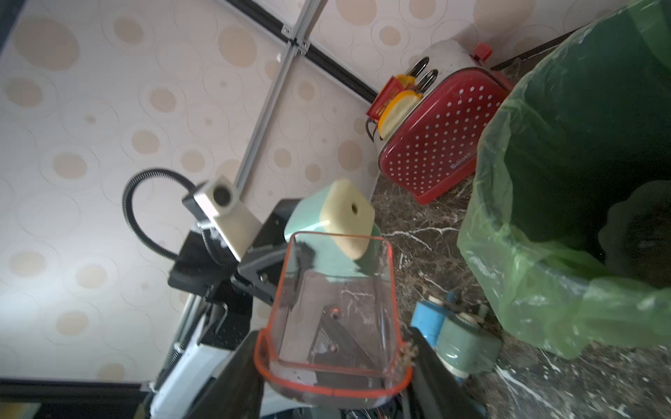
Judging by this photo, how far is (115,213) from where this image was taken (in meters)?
0.588

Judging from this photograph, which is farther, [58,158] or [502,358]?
[58,158]

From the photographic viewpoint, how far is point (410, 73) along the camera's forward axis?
1.613 feet

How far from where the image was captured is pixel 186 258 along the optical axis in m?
0.282

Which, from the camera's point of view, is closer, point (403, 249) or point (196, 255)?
point (196, 255)

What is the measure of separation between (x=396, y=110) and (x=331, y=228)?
34.4cm

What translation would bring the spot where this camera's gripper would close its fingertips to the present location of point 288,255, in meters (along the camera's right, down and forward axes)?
(-0.021, -0.031, 0.011)

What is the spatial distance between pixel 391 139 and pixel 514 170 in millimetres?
268

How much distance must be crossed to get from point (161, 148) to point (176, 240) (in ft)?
0.766

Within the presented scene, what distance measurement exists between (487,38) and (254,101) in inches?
24.20

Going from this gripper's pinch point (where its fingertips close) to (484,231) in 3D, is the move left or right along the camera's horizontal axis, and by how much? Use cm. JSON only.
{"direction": "right", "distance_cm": 13.3}

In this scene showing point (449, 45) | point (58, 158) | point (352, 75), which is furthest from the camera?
point (352, 75)

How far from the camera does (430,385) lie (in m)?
0.067

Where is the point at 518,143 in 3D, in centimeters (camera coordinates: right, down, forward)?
(18.0, -5.9, 23.1)

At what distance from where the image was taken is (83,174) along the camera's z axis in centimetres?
55.8

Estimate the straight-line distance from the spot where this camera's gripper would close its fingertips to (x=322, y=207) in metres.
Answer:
0.106

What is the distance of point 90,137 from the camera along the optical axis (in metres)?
0.560

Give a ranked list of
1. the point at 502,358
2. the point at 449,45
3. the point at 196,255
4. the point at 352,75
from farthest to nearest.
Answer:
the point at 352,75 → the point at 449,45 → the point at 502,358 → the point at 196,255

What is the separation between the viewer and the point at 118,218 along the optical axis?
59.1 centimetres

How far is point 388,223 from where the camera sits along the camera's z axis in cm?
69.6

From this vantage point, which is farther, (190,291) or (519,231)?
(190,291)

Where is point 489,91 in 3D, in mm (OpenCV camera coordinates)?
(256, -181, 389)

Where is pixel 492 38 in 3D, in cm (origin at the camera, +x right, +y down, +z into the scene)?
(35.4, -35.5, 52.5)

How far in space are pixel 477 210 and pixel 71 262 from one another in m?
0.842

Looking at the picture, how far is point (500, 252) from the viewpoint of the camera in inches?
7.63

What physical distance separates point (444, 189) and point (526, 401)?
36.0cm

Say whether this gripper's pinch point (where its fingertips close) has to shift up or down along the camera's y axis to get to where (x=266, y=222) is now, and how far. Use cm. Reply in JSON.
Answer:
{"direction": "up", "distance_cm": 3.5}
